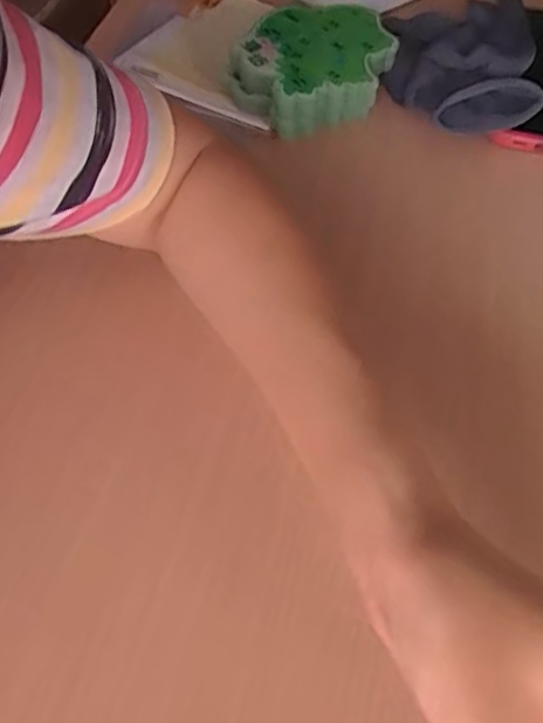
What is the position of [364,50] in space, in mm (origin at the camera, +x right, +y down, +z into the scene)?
(60, -202, 456)

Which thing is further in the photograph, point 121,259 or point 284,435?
point 121,259

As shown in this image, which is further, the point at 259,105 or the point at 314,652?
the point at 259,105

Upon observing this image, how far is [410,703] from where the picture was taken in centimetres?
25.6

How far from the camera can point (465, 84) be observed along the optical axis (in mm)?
441

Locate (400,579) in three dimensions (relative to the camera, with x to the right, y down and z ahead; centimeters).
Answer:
(3.6, 6.0, 20.6)

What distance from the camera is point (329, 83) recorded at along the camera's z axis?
439mm

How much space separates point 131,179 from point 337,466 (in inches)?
5.92

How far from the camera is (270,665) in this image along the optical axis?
0.279 meters

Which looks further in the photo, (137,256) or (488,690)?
(137,256)

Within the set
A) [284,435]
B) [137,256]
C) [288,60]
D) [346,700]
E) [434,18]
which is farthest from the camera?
[434,18]

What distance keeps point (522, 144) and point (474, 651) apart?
337 millimetres

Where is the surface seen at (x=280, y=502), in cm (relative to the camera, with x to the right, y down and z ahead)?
(0.4, 5.4, 28.8)

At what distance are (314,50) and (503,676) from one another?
0.386 m

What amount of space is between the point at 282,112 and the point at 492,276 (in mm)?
163

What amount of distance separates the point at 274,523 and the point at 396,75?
33.4cm

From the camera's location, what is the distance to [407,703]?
25.6cm

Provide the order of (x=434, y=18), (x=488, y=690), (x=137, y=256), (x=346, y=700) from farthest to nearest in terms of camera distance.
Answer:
(x=434, y=18) > (x=137, y=256) > (x=346, y=700) > (x=488, y=690)

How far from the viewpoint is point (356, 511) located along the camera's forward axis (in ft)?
0.786

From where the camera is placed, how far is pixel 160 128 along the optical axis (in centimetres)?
31.3

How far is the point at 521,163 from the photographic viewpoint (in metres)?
0.436

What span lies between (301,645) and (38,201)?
0.660ft

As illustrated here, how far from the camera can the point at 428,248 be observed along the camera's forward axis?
43.8 cm
